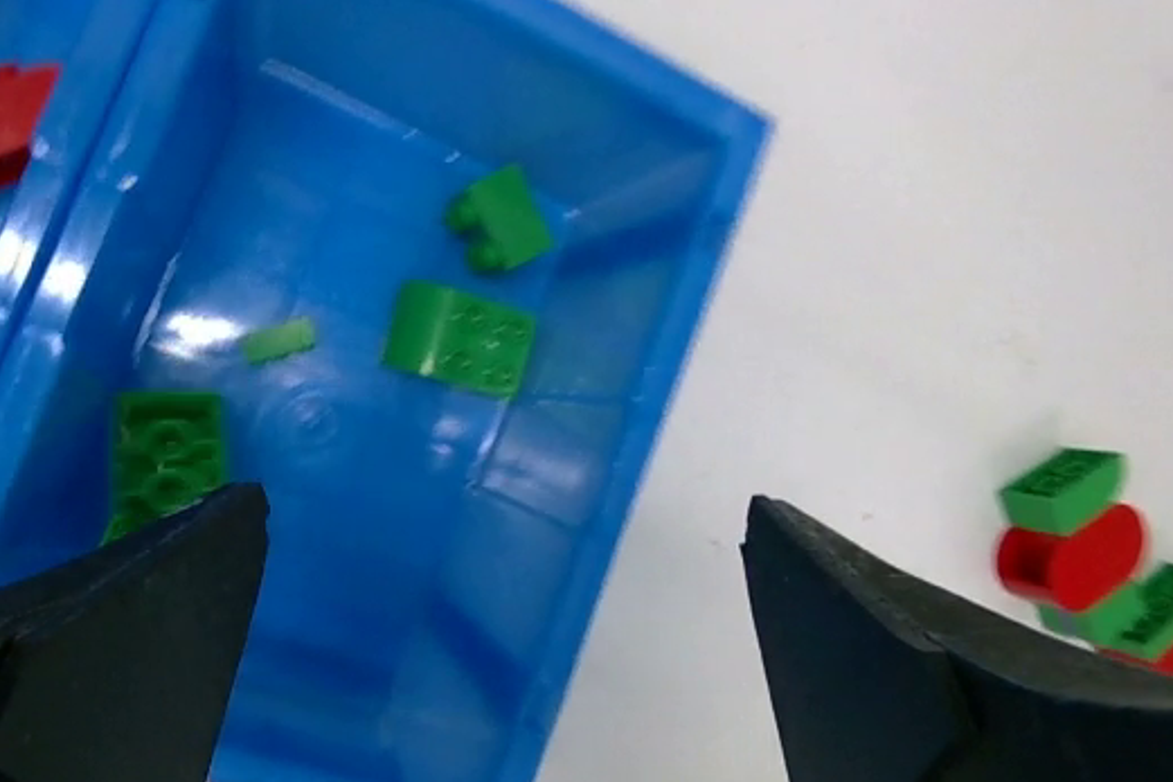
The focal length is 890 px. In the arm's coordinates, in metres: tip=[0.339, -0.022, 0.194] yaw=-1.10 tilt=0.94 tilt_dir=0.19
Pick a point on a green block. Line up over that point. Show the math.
Green block: pixel (458, 339)
Going straight down, the gripper lands at: (343, 463)
Offset right in the picture ≈ 0.035 m
Offset up in the picture ≈ 0.044 m
Picture right, in the arm's axes = (cos(yaw), sin(yaw)) = (cos(-1.10), sin(-1.10)) = (0.454, -0.891)
Picture up, in the arm's axes = (-sin(yaw), cos(yaw)) = (0.891, 0.454)
Move = offset right * picture right + offset up * picture up = 0.035 * (0.454, -0.891) + 0.044 * (0.891, 0.454) = (0.055, -0.011) m
New position = tip + move = (0.339, -0.022) + (0.055, -0.011) = (0.394, -0.033) m
Distance to move = sqrt(0.055^2 + (-0.011)^2) = 0.056 m
Lined up before the move (within 0.02 m)? 0.056 >= 0.02, so no
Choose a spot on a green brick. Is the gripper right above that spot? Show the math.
Green brick: pixel (498, 219)
Going straight down, the gripper lands at: (343, 463)
Offset right in the picture ≈ 0.046 m
Offset up in the picture ≈ 0.083 m
Picture right, in the arm's axes = (cos(yaw), sin(yaw)) = (cos(-1.10), sin(-1.10)) = (0.454, -0.891)
Picture up, in the arm's axes = (-sin(yaw), cos(yaw)) = (0.891, 0.454)
Move = offset right * picture right + offset up * picture up = 0.046 * (0.454, -0.891) + 0.083 * (0.891, 0.454) = (0.095, -0.003) m
New position = tip + move = (0.339, -0.022) + (0.095, -0.003) = (0.434, -0.025) m
Distance to move = sqrt(0.095^2 + (-0.003)^2) = 0.095 m
Lined up (within 0.02 m)? 0.095 >= 0.02, so no
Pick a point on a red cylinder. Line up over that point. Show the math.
Red cylinder: pixel (1068, 573)
Going straight down, the gripper lands at: (343, 463)
Offset right in the picture ≈ 0.316 m
Offset up in the picture ≈ -0.052 m
Picture right, in the arm's axes = (cos(yaw), sin(yaw)) = (cos(-1.10), sin(-1.10)) = (0.454, -0.891)
Picture up, in the arm's axes = (-sin(yaw), cos(yaw)) = (0.891, 0.454)
Move = offset right * picture right + offset up * picture up = 0.316 * (0.454, -0.891) + (-0.052) * (0.891, 0.454) = (0.097, -0.305) m
New position = tip + move = (0.339, -0.022) + (0.097, -0.305) = (0.436, -0.327) m
Distance to move = sqrt(0.097^2 + (-0.305)^2) = 0.320 m
Lined up before the move (within 0.02 m)? 0.320 >= 0.02, so no
